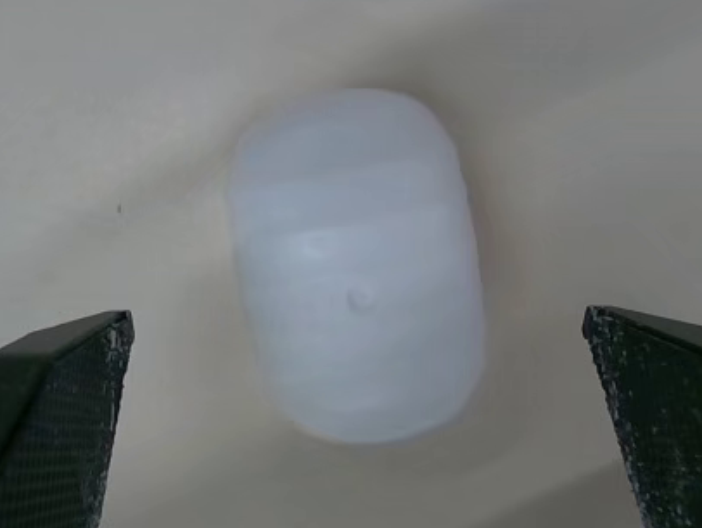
(1) Tell me the distance between the camera and the white lid at pixel (357,289). I need it in inches. Roughly is fine.
Solution: 4 inches
(2) Find the distance between the surface at (395,274) and the camera. I need it in inches. Roughly is fine.
Solution: 4 inches
(3) The surface at (113,186) — depth? I need it in inches. Roughly is fine.
Solution: 5 inches
(4) The surface at (82,374): more than 2 inches from the lens or not? True or false?
Solution: True
(5) Quick one: depth of the surface at (244,454)? I need it in inches. Roughly is fine.
Solution: 5 inches
(6) Can you tell how far the surface at (286,231) is from the camera? I need it in inches. Roughly is fine.
Solution: 4 inches
(7) What depth does the camera see the surface at (18,139) at? I need it in inches. Roughly is fine.
Solution: 5 inches
